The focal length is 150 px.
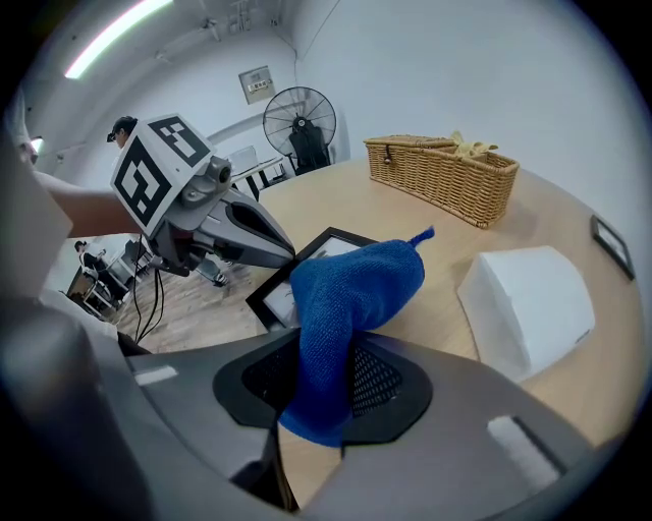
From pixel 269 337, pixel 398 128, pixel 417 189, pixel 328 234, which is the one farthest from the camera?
pixel 398 128

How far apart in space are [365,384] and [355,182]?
0.414 m

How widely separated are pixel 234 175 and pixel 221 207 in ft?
5.669

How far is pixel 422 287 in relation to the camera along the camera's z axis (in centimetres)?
13.7

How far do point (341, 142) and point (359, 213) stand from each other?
207.2 centimetres

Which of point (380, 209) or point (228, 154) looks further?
point (228, 154)

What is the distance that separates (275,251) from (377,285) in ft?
0.354

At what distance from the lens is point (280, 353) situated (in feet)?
0.219

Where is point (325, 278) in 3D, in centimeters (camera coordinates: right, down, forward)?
(-0.1, 1.2, 8.9)

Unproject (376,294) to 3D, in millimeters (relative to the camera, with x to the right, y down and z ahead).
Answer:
(32, 24, 95)

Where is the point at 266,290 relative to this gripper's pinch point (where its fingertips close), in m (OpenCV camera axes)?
(-0.064, -0.015, 0.064)

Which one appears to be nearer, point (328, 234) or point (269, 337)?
point (269, 337)

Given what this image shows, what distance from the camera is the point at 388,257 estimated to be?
10.2cm

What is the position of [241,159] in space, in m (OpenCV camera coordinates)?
(-0.886, -1.028, 1.314)

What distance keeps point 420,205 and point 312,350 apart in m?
0.279

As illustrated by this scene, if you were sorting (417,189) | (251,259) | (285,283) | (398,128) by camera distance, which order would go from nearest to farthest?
(251,259), (285,283), (417,189), (398,128)

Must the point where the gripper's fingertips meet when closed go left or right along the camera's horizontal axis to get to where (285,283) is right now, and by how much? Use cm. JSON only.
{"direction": "left", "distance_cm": 4.1}

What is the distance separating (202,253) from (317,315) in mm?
164

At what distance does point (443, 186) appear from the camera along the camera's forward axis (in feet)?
0.649

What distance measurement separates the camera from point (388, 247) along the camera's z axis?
0.106m

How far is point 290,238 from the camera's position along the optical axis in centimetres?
25.6

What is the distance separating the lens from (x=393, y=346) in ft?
0.223

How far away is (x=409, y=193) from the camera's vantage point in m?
0.275

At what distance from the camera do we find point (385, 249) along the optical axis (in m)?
0.105

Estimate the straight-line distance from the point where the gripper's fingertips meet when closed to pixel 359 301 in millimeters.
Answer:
42

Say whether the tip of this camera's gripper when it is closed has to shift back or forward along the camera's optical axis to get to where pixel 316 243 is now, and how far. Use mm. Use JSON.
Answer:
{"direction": "forward", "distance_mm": 101}

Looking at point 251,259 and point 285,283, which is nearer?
point 251,259
